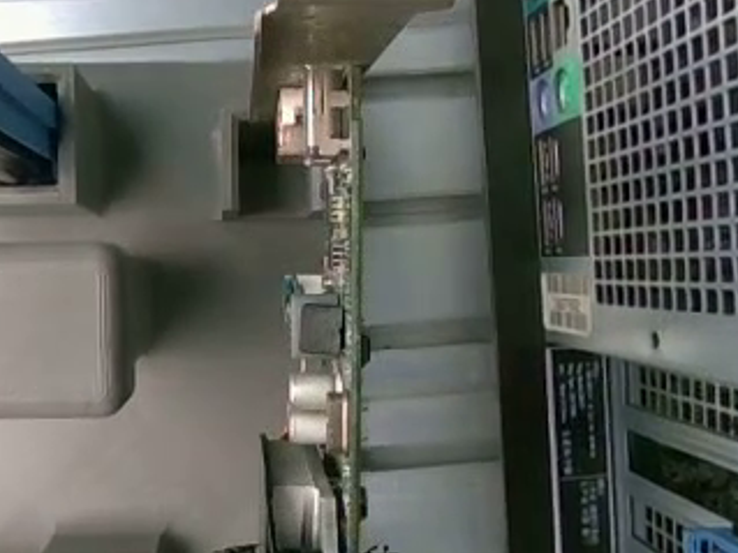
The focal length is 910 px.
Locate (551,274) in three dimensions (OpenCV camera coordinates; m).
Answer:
(0.053, 0.000, 0.278)

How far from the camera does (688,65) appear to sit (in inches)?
7.57

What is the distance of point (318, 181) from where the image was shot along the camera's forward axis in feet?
0.85

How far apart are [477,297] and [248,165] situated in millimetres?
90

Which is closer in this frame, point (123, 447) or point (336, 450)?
point (336, 450)

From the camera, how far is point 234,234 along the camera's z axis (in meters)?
0.29

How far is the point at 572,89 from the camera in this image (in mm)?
255

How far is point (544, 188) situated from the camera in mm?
282

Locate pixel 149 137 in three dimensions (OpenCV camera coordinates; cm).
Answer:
(-6.9, -4.4, 28.2)

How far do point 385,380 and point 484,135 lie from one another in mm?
83

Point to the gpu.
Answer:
(331,357)

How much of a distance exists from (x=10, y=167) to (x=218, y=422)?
0.351ft

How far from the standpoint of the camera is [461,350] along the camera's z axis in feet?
0.98

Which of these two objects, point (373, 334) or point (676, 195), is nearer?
point (676, 195)

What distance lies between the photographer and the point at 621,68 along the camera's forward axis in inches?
8.93

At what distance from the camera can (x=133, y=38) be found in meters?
0.29
